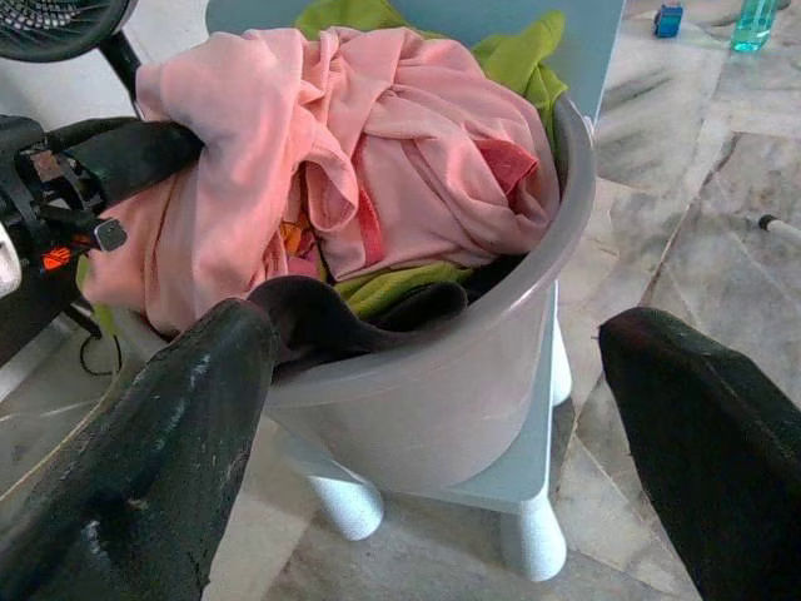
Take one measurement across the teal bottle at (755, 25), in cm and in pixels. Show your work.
True size ≈ 7.1 cm
Endpoints: (738, 20), (770, 30)
Size in pixels = sqrt((770 - 738)^2 + (30 - 20)^2) = 34 px
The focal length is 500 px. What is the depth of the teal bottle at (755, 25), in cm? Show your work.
Depth = focal length * true size / size in pixels = 500 * 7.1 / 34 = 104.4 cm
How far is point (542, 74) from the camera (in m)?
0.32
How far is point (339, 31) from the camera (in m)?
0.30
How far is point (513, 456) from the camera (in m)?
0.47
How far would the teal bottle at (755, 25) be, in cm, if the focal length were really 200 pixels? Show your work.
Depth = focal length * true size / size in pixels = 200 * 7.1 / 34 = 41.8 cm
